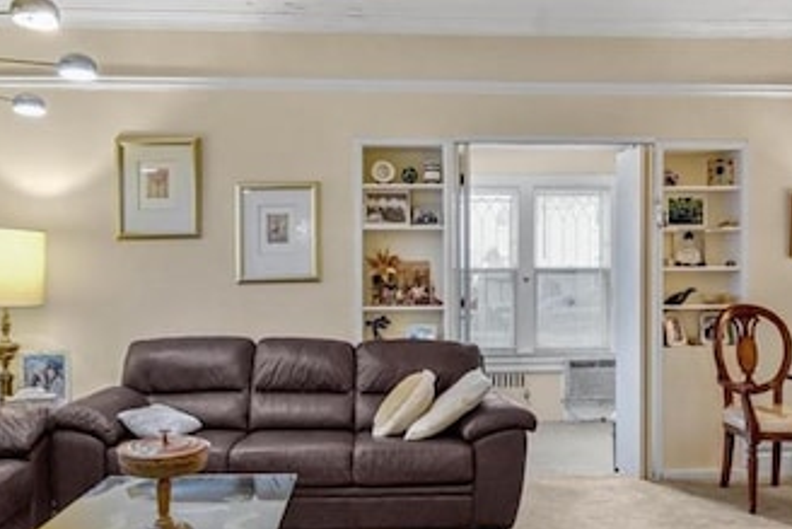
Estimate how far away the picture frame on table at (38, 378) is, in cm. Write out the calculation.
Endpoints: (16, 391), (68, 391)
Real size ~ 30.2 cm
Apparent size = 68 - 16 = 52 px
Focal length ~ 720 px
Distance = focal length * real size / apparent size = 720 * 30.2 / 52 = 418.2 cm
